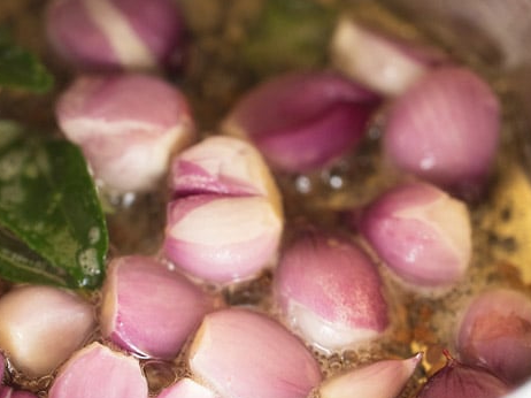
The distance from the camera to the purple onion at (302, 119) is 316 mm.
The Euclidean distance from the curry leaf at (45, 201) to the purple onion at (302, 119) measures 59 mm.
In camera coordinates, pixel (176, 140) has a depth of 306 mm.
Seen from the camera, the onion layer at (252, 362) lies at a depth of 280 mm.
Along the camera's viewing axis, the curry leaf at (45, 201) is 299 mm out.
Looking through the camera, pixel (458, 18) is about 347 mm away.
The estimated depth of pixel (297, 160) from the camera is 313 mm.
